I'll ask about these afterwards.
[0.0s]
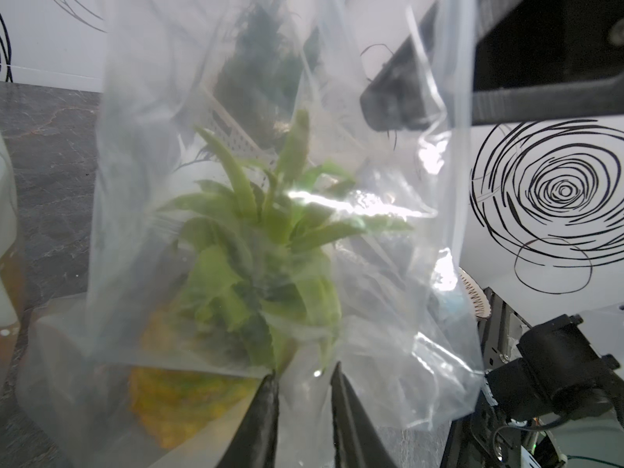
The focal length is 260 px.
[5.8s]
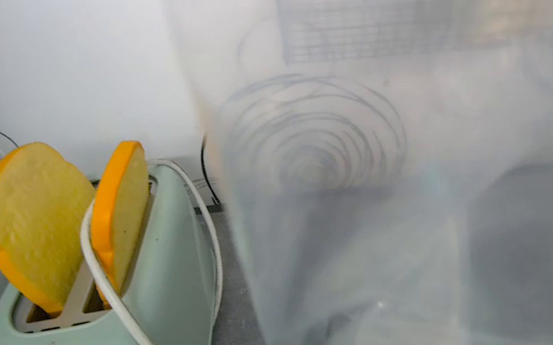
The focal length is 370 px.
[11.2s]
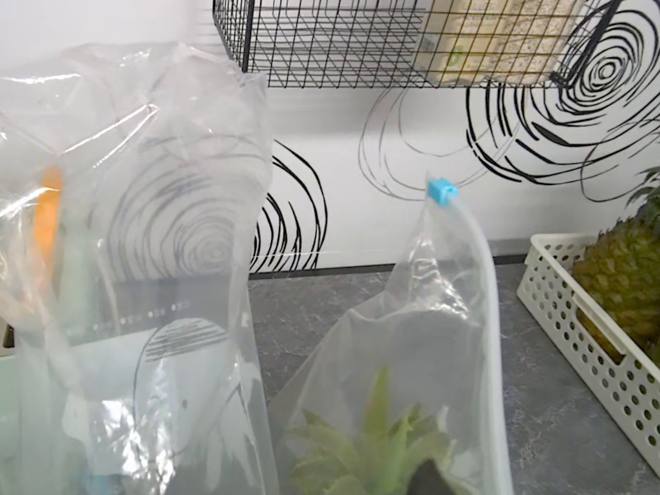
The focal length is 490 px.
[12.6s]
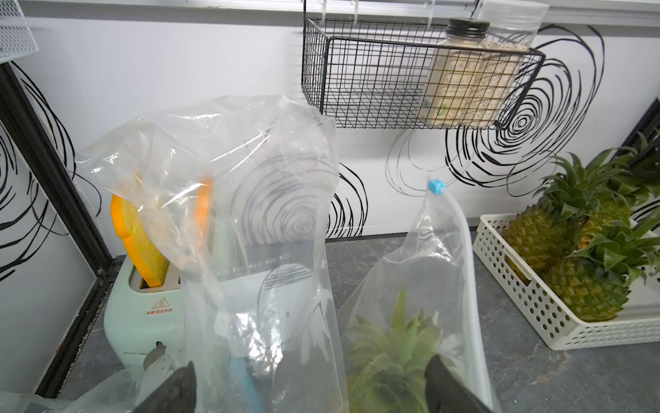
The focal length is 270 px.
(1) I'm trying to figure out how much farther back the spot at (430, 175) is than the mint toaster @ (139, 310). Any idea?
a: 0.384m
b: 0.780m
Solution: a: 0.384m
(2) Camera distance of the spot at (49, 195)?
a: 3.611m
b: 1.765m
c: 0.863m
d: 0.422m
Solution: d: 0.422m
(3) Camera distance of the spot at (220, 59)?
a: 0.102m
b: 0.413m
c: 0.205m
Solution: b: 0.413m
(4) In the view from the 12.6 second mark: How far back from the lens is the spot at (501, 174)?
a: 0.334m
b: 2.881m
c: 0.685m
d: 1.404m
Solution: c: 0.685m
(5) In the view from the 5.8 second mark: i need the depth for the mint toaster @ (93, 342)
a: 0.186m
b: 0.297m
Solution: b: 0.297m
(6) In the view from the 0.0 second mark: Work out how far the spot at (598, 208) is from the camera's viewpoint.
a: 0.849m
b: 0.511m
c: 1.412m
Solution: b: 0.511m
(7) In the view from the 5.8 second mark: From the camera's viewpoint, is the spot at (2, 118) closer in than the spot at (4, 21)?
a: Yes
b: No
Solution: b: No
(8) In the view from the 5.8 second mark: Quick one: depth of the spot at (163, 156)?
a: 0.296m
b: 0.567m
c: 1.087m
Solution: b: 0.567m
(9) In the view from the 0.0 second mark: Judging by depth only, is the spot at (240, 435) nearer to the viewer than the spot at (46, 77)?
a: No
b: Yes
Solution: b: Yes
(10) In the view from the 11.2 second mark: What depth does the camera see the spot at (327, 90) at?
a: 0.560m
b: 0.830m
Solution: a: 0.560m
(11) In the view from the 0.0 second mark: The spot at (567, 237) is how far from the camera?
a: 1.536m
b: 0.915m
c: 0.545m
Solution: c: 0.545m
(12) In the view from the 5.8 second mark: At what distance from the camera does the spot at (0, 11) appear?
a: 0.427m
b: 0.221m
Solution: a: 0.427m
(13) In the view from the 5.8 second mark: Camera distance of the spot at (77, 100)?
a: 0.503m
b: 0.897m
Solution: a: 0.503m
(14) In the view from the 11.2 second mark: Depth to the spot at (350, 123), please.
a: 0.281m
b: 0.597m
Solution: b: 0.597m
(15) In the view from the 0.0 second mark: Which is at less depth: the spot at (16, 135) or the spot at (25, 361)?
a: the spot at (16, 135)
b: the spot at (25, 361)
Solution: b: the spot at (25, 361)
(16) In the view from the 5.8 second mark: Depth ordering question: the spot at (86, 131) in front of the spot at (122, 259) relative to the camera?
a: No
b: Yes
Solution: a: No
